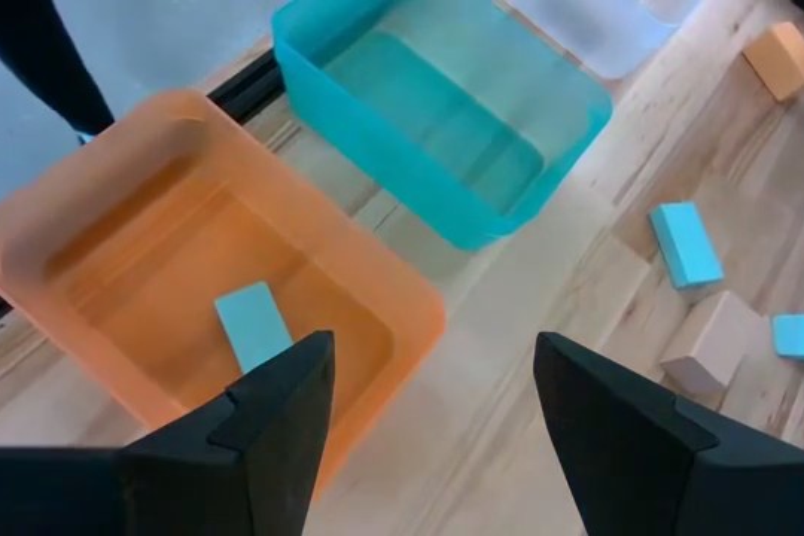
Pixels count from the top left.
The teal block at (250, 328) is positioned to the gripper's left.
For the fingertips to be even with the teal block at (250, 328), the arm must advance 5in.
